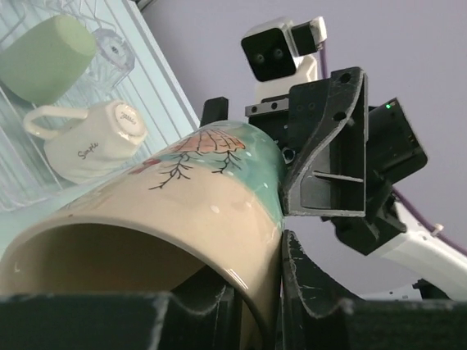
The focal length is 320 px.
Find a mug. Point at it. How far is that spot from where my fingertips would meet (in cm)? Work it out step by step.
Where the fingertips would meet: at (261, 237), depth: about 14.9 cm
Mug: at (102, 135), depth: about 38.0 cm
Forward = object depth - fingertip depth = 38.0 - 14.9 = 23.1 cm
Right of the fingertips: about -19.2 cm
Down from the fingertips: about -9.4 cm
Total distance = sqrt(forward^2 + right^2 + down^2) = sqrt(23.1^2 + (-19.2)^2 + (-9.4)^2) = 31.5 cm
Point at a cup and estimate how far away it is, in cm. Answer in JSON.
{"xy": [199, 205], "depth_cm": 9.3}
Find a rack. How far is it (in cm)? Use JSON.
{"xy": [28, 180], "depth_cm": 39.7}
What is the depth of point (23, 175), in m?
0.394
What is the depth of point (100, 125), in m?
0.378
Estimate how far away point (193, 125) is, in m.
0.753
